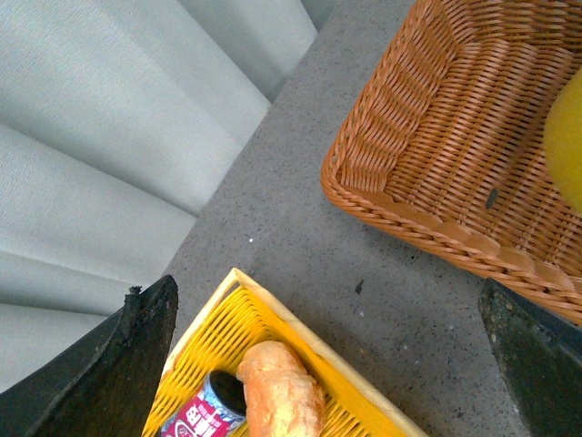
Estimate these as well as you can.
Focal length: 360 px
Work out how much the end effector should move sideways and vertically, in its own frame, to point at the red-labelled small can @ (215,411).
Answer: 2.7in to the left, 7.7in down.
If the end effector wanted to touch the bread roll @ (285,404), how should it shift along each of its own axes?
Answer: 0.5in to the left, 6.4in down, 2.9in forward.
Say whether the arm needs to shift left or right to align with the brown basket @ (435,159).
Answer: Right.
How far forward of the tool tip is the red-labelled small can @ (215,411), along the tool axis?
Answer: 3.5in.
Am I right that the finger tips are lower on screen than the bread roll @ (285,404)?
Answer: No.
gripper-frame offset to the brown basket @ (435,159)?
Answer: 4.5in to the right, 1.6in down, 8.5in forward.
